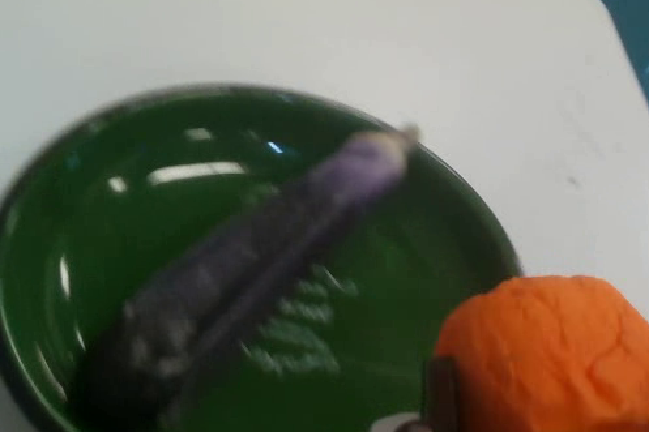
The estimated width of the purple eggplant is 3.8 cm.
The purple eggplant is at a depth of 30.4 cm.
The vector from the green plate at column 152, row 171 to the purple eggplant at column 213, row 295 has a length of 9.1 cm.
